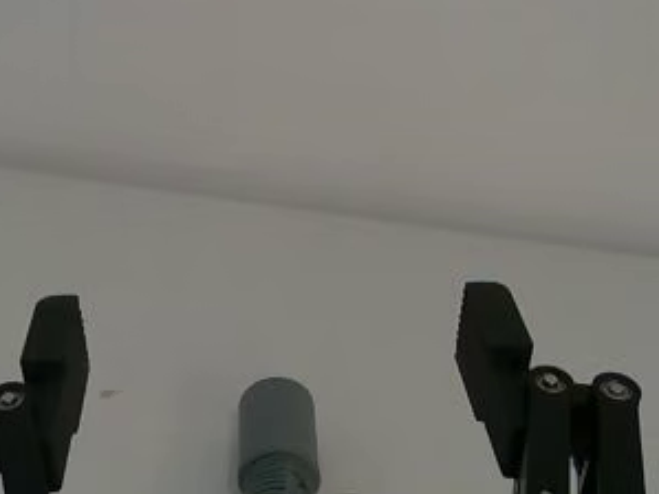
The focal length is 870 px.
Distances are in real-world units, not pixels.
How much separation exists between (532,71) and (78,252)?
0.791ft

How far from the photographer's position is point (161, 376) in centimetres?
36.4

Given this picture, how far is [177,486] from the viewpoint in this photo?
1.025 feet

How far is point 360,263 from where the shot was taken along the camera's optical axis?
440mm

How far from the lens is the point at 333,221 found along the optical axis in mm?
470

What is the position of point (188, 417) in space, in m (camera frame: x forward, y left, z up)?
(0.344, 0.057, -0.068)

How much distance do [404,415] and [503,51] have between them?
0.606ft

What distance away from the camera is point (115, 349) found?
1.229 ft

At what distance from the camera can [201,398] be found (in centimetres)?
35.4

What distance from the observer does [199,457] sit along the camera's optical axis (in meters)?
0.33

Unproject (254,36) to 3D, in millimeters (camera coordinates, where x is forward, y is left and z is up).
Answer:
(435, 38, 107)

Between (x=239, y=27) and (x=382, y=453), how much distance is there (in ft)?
0.73

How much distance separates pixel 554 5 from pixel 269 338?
201 mm

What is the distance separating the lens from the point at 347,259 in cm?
44.3

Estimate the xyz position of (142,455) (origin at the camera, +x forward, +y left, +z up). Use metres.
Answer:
(0.325, 0.071, -0.079)

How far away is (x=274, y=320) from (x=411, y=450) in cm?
9.7

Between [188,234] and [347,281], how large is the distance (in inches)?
3.46

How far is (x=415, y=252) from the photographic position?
0.45m
